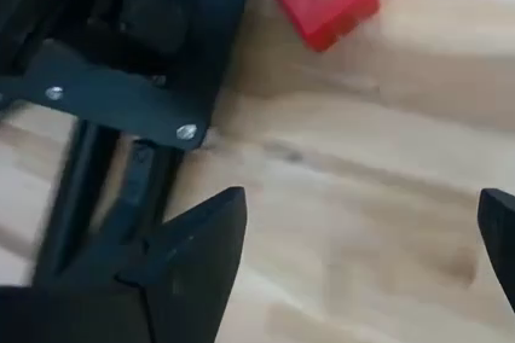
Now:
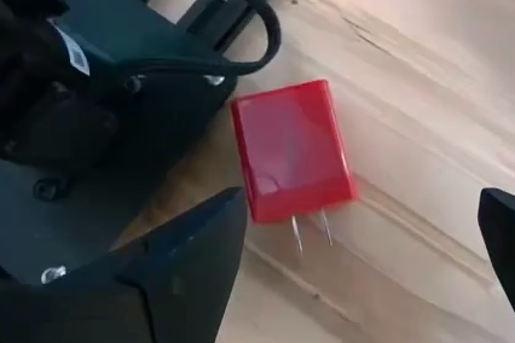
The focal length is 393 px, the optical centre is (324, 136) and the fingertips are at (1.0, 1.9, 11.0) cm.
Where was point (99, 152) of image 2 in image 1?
[182, 43]
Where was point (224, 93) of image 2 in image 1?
out of view
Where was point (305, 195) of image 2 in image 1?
[340, 19]
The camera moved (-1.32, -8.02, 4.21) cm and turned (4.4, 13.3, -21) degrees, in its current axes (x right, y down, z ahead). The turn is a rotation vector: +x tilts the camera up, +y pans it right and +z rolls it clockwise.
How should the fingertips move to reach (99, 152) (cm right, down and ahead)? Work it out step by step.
In image 1: (182, 43)
Lens distortion: small
With the camera's turn undone = (182, 43) rotated by (-4.4, -13.3, 21) degrees = (117, 0)
Parallax in y = 0 − 152 = -152 px
Pixels from centre = 0 − 136 = -136 px
Depth = (focal length × move down − pixels from centre × move ahead) / parallax = (393 × (-8.02) − (-136) × 4.21) / (-152) = (-3151.86 − (-572.56)) / (-152) = -2579.3 / (-152) = 17.0 cm
Right of the camera = (x − centre x) × depth / focal length = (99 − 324) × 17.0 / 393 = -9.7 cm
Down from the camera = (y − centre y) × depth / focal length = (152 − 136) × 17.0 / 393 = 0.7 cm
Offset = (right, down, depth) − fingertips = (-9.7, 0.7, 17.0) − (1.0, 1.9, 11.0) = (-10.7, -1.2, 6.0) cm
Would the fingertips close on that exact spot? no
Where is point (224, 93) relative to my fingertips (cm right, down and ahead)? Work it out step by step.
In image 1: out of view, so can't triangulate
Depth ≈ 17.5 cm
Right of the camera = (x − centre x) × depth / focal length = (224 − 324) × 17.5 / 393 = -4.5 cm
Down from the camera = (y − centre y) × depth / focal length = (93 − 136) × 17.5 / 393 = -1.9 cm
Offset = (right, down, depth) − fingertips = (-4.5, -1.9, 17.5) − (1.0, 1.9, 11.0) = (-5.5, -3.8, 6.5) cm
Would the fingertips close on that exact spot? no
